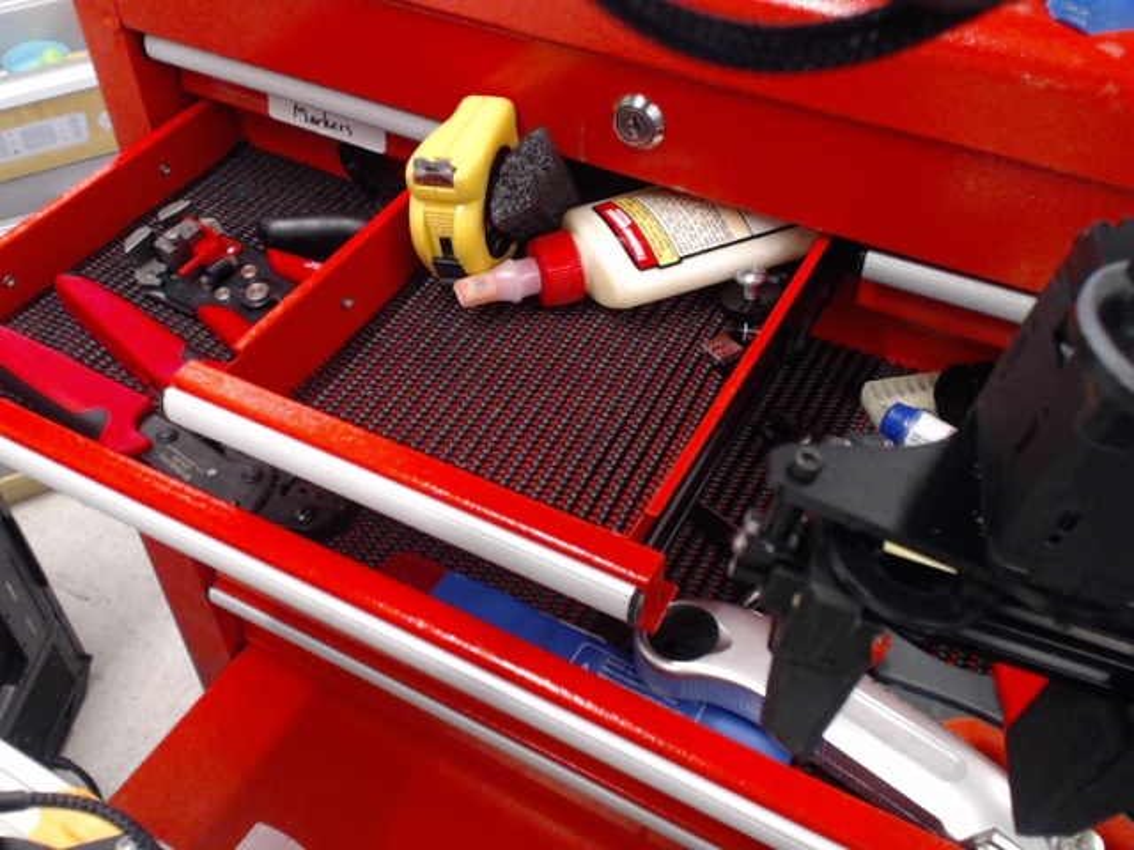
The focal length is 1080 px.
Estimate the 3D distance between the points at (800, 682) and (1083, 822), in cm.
6.4
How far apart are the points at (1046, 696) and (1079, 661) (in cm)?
3.8
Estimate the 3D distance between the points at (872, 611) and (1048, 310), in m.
0.059
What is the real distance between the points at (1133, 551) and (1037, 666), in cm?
4.0
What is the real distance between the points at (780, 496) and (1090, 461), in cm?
4.8
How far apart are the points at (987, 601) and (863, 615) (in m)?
0.026
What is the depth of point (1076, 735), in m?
0.207
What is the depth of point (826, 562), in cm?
18.7
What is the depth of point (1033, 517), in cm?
16.4
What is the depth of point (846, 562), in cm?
18.7
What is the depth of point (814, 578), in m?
0.185
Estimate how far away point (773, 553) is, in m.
0.192
